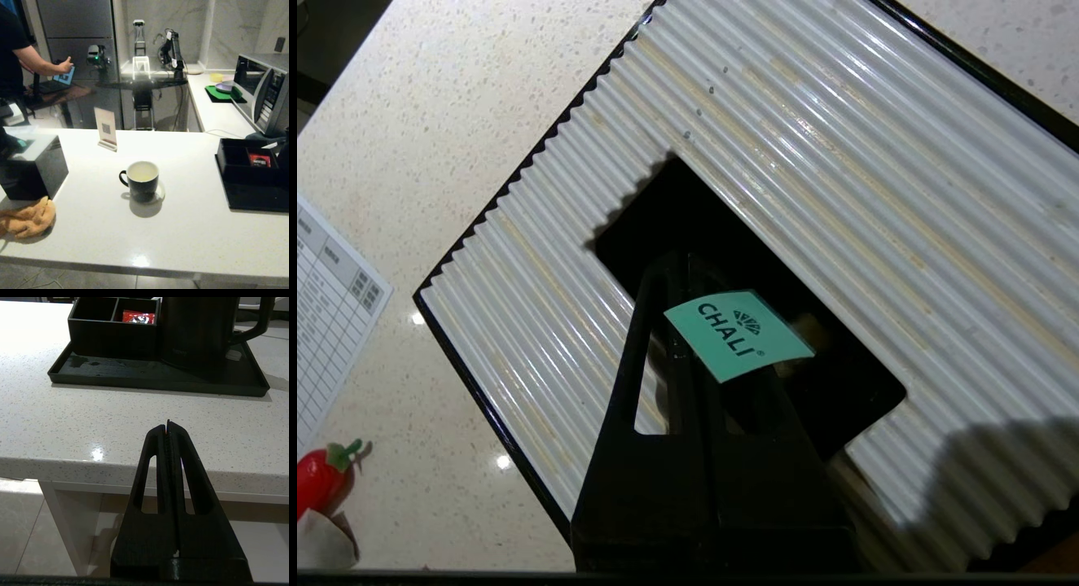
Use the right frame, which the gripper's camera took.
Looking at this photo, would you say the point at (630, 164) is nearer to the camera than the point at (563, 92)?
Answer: Yep.
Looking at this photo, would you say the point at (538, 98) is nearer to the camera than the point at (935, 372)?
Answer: Nope.
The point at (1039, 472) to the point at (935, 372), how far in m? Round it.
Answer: Roughly 0.02m.
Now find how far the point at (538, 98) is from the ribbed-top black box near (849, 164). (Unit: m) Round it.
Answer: Roughly 0.27m.
